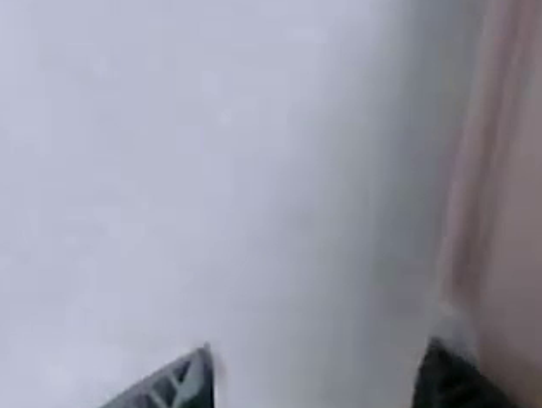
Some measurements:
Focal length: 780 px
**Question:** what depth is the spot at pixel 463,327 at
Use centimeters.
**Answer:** About 13.9cm.

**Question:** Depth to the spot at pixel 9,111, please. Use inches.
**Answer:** Roughly 5.3in from the viewpoint.

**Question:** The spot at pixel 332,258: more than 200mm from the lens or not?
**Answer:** Nope

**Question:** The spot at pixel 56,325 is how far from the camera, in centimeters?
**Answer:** It's 14.5cm away.

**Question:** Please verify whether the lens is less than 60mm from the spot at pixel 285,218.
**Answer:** Nope

